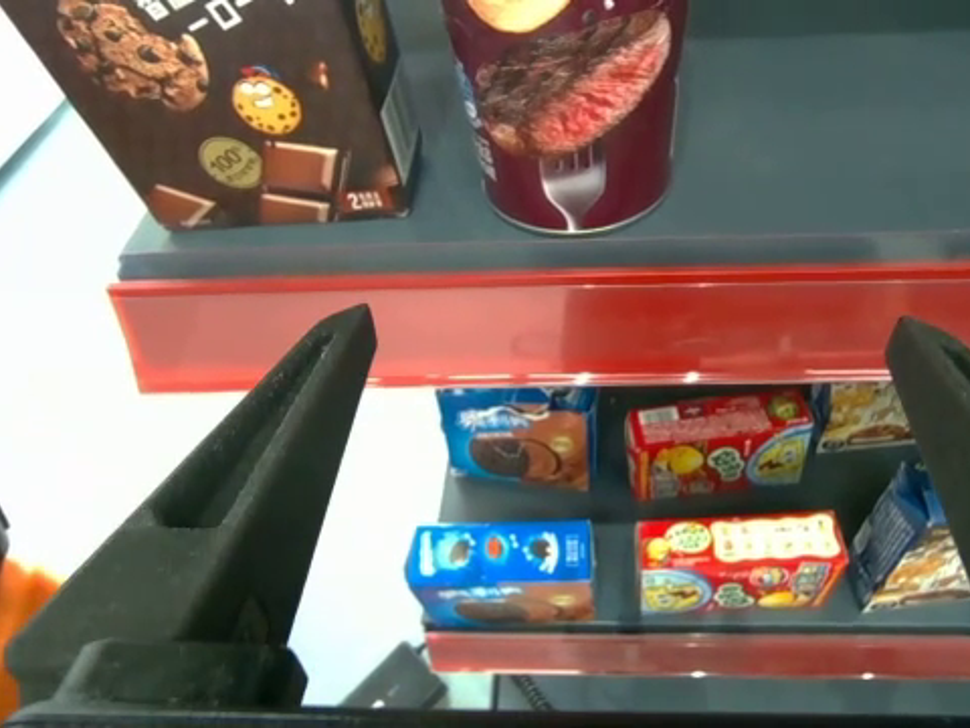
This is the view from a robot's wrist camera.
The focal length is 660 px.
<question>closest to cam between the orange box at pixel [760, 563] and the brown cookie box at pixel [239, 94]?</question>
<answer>Pretty sure it's the brown cookie box.</answer>
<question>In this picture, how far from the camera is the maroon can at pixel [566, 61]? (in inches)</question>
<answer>The camera is 6.7 inches from the maroon can at pixel [566, 61].</answer>
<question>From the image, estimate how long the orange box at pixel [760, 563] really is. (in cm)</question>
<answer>I'd guess 14.9 centimetres.</answer>
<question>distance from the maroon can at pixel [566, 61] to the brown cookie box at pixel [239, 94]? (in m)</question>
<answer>About 0.096 metres, straight-line.</answer>
